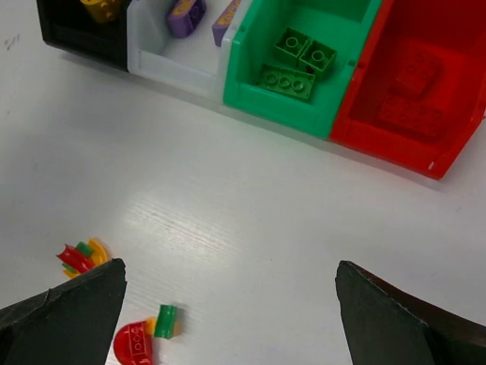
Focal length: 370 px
> Of the red lego near column 133, row 349 or the green brick near column 292, row 83, which would a left-moving sweep hit last?
the red lego
> Would the red lego near column 133, row 349 have to shift left in the image to move horizontally toward the green brick near column 292, row 83?
no
> Scanning the photo from top to bottom, which of the green brick near column 292, row 83 or the red lego near column 133, row 349 would you reach first?
the green brick
